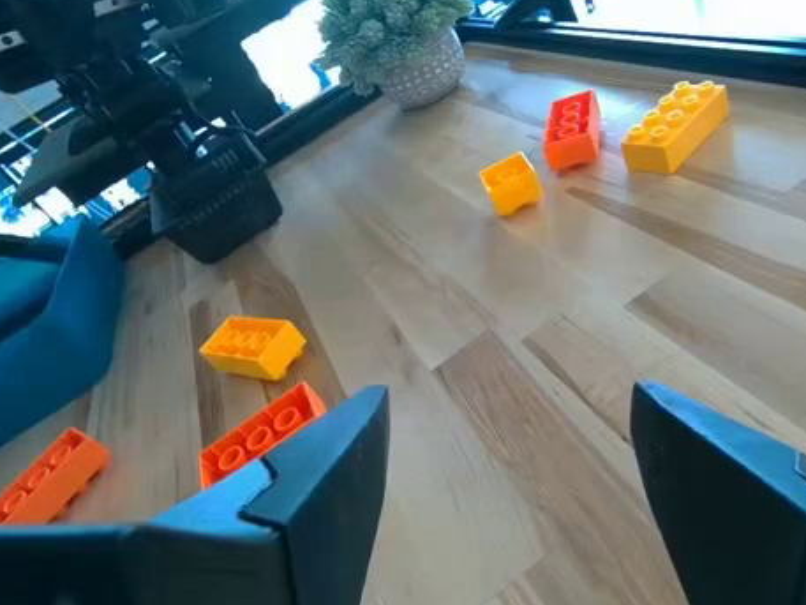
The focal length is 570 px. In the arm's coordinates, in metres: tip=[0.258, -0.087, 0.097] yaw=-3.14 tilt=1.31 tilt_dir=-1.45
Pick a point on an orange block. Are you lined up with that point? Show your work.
Orange block: at (34, 500)
Spot straight below the gripper: below the picture
Error right in the picture ~ -0.321 m
Error up in the picture ~ 0.117 m
Picture right, in the arm's axes = (cos(yaw), sin(yaw)) = (cos(-3.14), sin(-3.14)) = (-1.000, -0.002)
Picture up, in the arm's axes = (-sin(yaw), cos(yaw)) = (0.002, -1.000)
Move = error right * picture right + error up * picture up = -0.321 * (-1.000, -0.002) + 0.117 * (0.002, -1.000) = (0.321, -0.116) m
New position = tip + move = (0.258, -0.087) + (0.321, -0.116) = (0.579, -0.203) m
Distance to move = sqrt(0.321**2 + (-0.116)**2) = 0.341 m
Lined up (within 0.02 m)? 0.341 >= 0.02, so no
